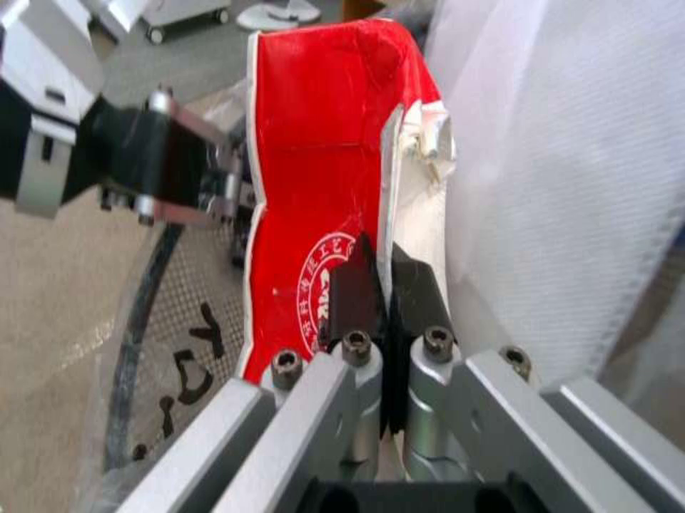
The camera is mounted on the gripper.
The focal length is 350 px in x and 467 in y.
Q1. Which sits closer to the camera, the surface at (28, 125) or the surface at (166, 284), in this frame?
A1. surface at (28, 125)

Q2. Can you tell how far the surface at (297, 317) is from the camera in cm? Leave out the unit.
A2. 14.7

Q3. What is the distance between the camera and the surface at (70, 187) in cm? Leave out the unit.
A3. 13.5

Q4. what depth is the surface at (7, 151) at
In cm, please. Leave out the unit.
A4. 12.0

Q5. How far is the surface at (70, 187) located from the surface at (163, 156) in cm? Leave out the unit.
A5. 3.8

Q6. Does the surface at (283, 144) fall at a range of less than 30 cm from the camera? True or false?
A6. True.

Q7. distance from camera to the surface at (163, 156) in cm? Leave out the unit.
A7. 13.5

